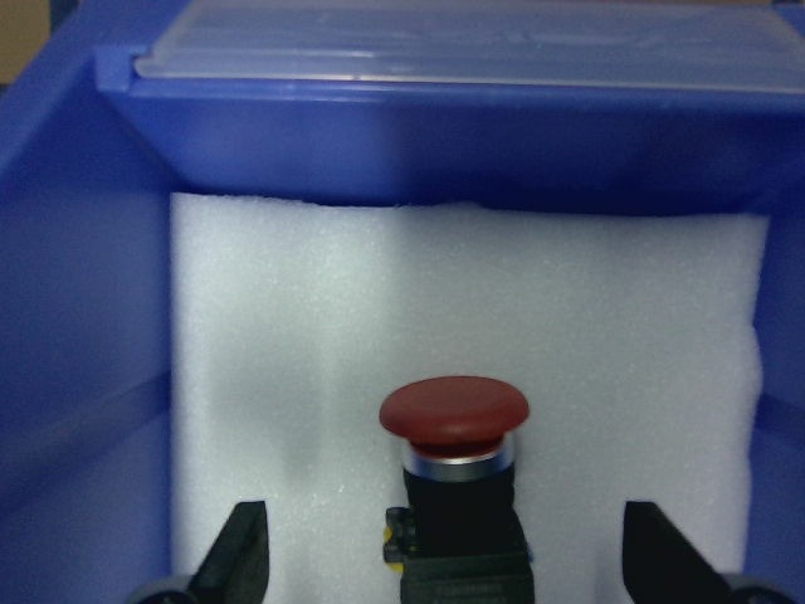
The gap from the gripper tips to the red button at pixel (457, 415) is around 0.04m.
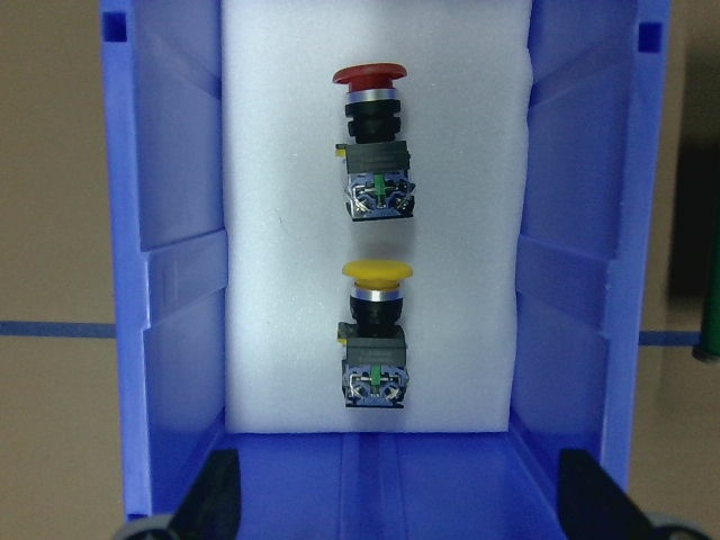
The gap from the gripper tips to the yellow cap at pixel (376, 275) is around 0.13m.
